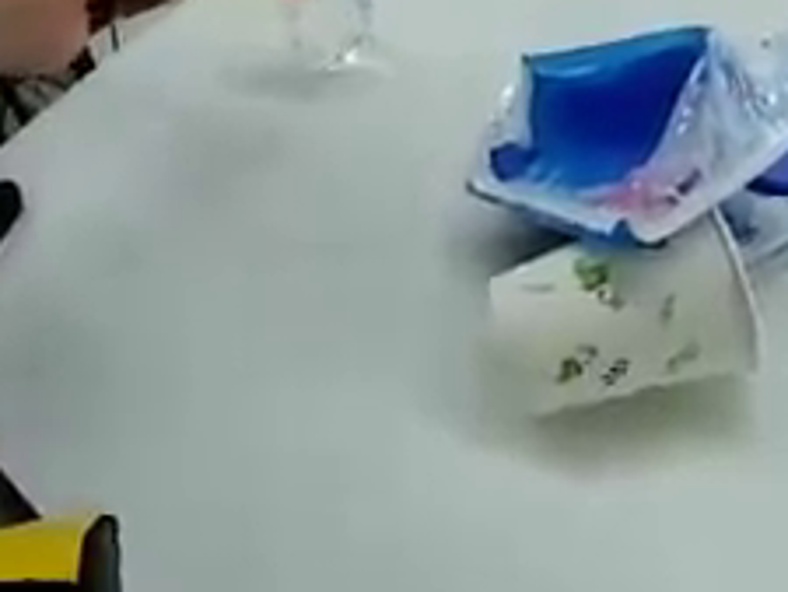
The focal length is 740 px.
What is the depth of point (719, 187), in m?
0.221
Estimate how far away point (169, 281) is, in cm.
36.6
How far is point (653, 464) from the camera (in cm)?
23.9
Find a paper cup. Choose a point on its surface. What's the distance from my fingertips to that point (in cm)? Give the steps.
Where the fingertips would meet: at (536, 510), depth ≈ 12.8 cm
Paper cup: at (597, 324), depth ≈ 22.9 cm
Ahead = object depth - fingertip depth = 22.9 - 12.8 = 10.1 cm
Right of the fingertips ≈ 2.7 cm
Down from the fingertips ≈ -1.9 cm
Distance = √(ahead² + right² + down²) = √(10.1² + 2.7² + (-1.9)²) = 10.6 cm
